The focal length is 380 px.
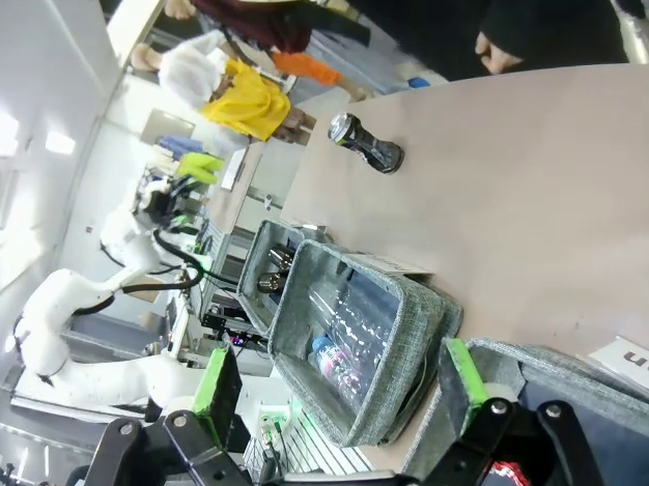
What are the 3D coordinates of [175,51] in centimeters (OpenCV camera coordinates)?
(-95.1, -122.9, 206.6)

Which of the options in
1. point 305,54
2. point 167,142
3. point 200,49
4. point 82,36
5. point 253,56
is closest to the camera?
point 305,54

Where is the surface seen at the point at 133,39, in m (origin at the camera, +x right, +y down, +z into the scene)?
(-2.471, -2.635, 3.935)

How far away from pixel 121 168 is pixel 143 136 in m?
0.581

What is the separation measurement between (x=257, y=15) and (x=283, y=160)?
1.080 m

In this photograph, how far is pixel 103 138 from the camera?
443.9cm

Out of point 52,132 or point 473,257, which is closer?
point 473,257

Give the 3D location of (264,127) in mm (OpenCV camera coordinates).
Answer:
(-404, -779, 2450)

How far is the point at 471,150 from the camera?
505 millimetres

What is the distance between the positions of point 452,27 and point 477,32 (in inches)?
1.65

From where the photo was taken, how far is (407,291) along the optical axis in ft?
1.316

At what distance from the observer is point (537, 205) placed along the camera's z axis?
1.258ft

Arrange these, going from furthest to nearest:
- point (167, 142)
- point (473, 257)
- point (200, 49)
point (167, 142) > point (200, 49) > point (473, 257)

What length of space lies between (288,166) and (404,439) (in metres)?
2.275

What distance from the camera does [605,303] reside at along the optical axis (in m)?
0.281

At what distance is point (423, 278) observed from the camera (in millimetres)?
515

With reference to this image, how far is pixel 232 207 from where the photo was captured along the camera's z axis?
2283 millimetres

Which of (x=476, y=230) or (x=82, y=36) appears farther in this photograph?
(x=82, y=36)

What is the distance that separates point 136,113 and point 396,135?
16.847 ft

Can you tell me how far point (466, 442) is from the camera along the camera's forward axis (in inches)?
3.71

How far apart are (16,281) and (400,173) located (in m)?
3.891

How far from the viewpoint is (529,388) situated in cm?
31.5

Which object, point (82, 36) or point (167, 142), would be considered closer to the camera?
point (82, 36)
